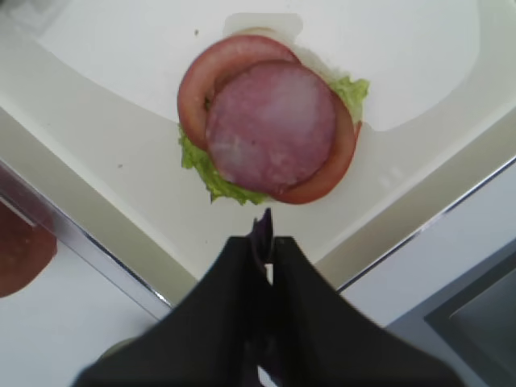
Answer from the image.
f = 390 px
Measure the width of the pink meat round from the image. Report lengths in millimetres. Digits only.
59

